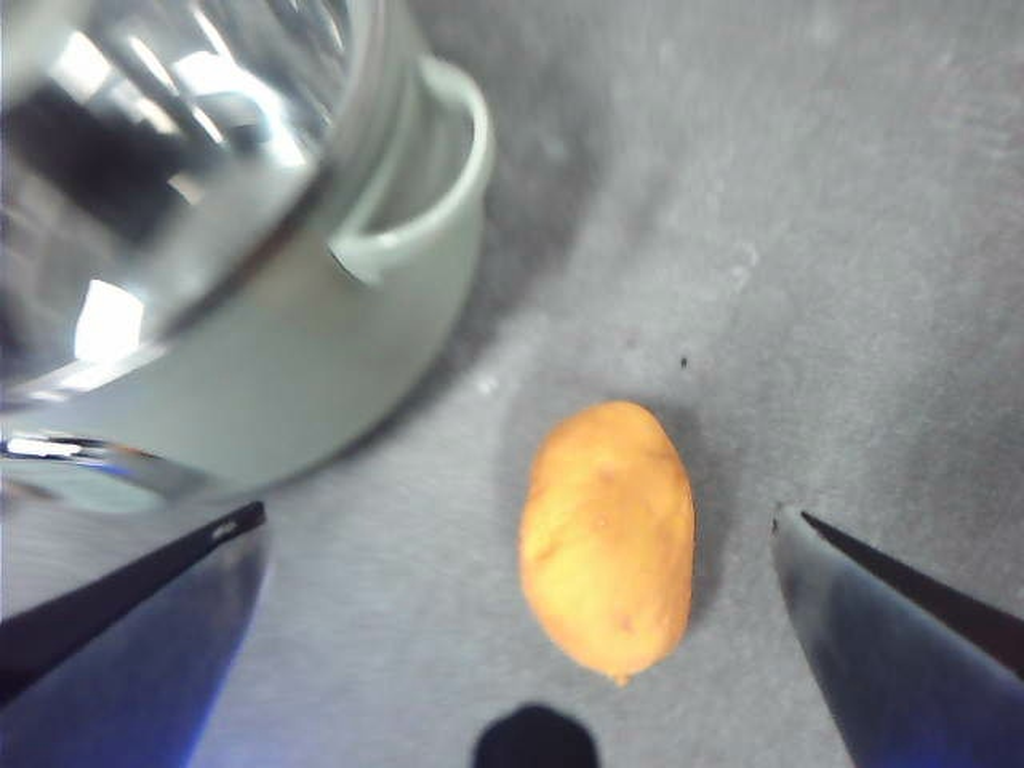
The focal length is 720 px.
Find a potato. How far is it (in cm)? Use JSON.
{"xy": [608, 536], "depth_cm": 23.5}
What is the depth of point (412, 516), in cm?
31.1
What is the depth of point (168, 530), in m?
0.331
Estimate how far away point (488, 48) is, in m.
0.390
